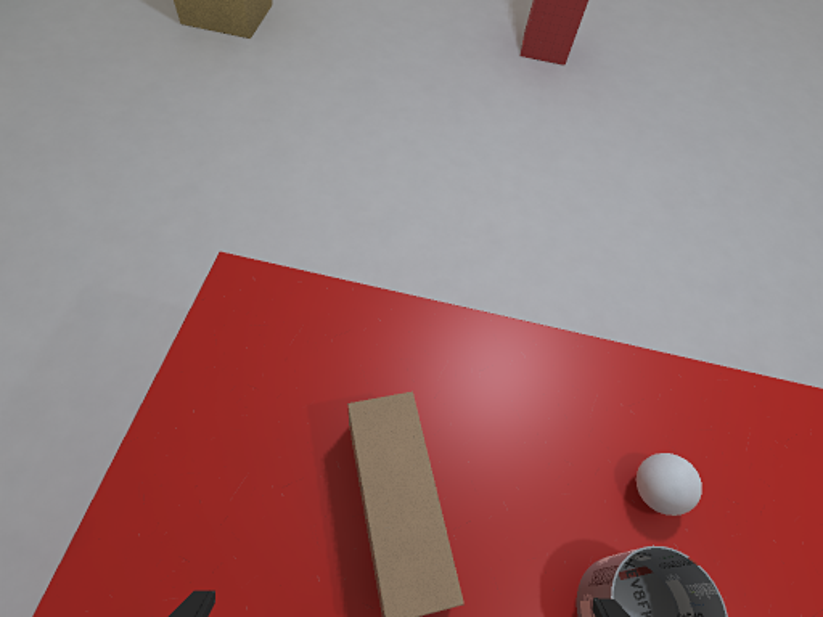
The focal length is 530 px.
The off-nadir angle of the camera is 31°.
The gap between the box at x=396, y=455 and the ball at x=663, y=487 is 20.0cm.
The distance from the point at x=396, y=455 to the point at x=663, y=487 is 24.9cm.
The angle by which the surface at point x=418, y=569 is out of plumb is 90°.
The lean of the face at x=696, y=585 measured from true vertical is 0°.
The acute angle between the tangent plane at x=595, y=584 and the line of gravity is 0°.
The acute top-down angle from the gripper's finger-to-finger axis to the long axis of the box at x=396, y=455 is 76°.
